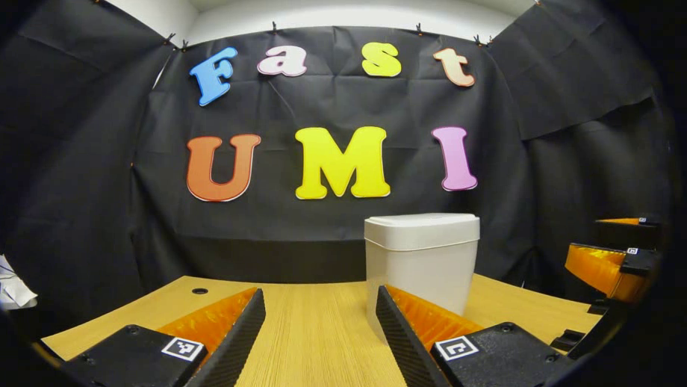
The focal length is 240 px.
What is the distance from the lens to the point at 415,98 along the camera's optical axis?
0.929 m

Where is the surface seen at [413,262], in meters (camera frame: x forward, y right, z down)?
(0.337, 0.107, 0.118)

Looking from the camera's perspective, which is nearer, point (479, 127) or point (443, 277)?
point (443, 277)

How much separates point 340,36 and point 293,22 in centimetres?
28.1

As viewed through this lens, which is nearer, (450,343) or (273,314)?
(450,343)

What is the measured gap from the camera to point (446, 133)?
88.3 cm

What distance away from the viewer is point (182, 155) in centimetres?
73.5

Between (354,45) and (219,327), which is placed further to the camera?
(354,45)

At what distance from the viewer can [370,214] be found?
0.822 m

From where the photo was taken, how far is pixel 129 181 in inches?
24.74

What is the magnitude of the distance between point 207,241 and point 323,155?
1.752ft

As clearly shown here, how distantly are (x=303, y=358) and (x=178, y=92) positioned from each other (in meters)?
1.116

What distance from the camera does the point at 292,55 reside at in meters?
0.872

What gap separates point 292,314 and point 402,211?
0.551m

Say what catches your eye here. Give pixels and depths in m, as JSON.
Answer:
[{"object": "wooden desk", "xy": [314, 364], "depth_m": 0.295}, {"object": "white garbage bin", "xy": [422, 264], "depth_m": 0.337}]

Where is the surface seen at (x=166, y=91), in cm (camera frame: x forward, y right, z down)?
(71.9, -74.1, -49.6)

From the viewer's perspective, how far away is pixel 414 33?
39.67 inches

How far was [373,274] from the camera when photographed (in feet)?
1.411
